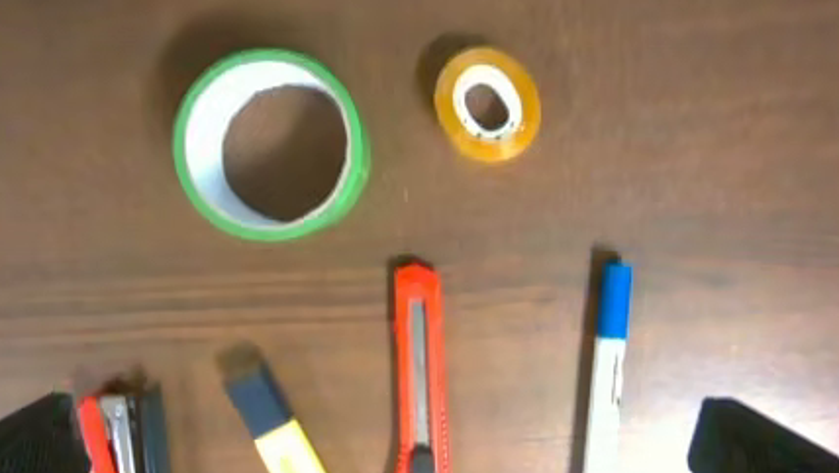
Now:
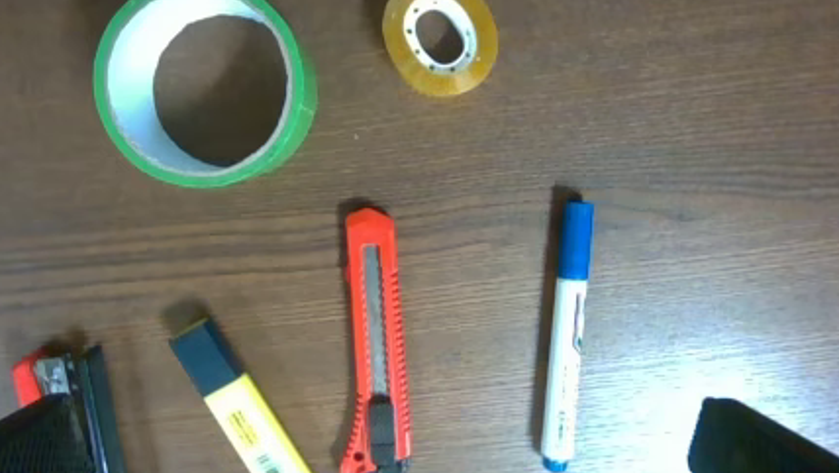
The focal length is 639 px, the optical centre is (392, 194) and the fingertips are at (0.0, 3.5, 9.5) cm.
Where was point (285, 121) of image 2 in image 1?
[343, 181]
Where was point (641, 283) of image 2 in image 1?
[679, 345]
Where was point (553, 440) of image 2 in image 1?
out of view
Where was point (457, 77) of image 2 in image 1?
[502, 144]
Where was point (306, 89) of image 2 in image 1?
[363, 152]
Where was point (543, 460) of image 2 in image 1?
out of view
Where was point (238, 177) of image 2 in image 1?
[297, 232]
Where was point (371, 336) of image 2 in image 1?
[415, 388]
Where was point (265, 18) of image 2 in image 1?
[328, 87]
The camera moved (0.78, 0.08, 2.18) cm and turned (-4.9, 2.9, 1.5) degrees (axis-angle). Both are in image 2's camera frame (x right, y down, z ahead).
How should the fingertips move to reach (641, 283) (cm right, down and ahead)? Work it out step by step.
In image 1: (679, 345)
Lens distortion: small
Corrected for the turn = (679, 345) rotated by (4.9, -2.9, -1.5) degrees = (640, 279)
Disparity in y = 279 - 283 = -4 px, too small to triangulate
Depth ≈ 32.8 cm
Right of the camera = (x - centre x) · depth / focal length = (641 - 392) · 32.8 / 639 = 12.8 cm
Down from the camera = (y - centre y) · depth / focal length = (283 - 194) · 32.8 / 639 = 4.6 cm
Offset = (right, down, depth) - fingertips = (12.8, 4.6, 32.8) - (0.0, 3.5, 9.5) = (12.8, 1.1, 23.3) cm
Between the fingers? no
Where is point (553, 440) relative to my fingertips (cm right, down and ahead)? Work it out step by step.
In image 1: out of view, so can't triangulate
Depth ≈ 32.2 cm
Right of the camera = (x - centre x) · depth / focal length = (553 - 392) · 32.2 / 639 = 8.1 cm
Down from the camera = (y - centre y) · depth / focal length = (440 - 194) · 32.2 / 639 = 12.4 cm
Offset = (right, down, depth) - fingertips = (8.1, 12.4, 32.2) - (0.0, 3.5, 9.5) = (8.1, 8.9, 22.7) cm
Between the fingers? no
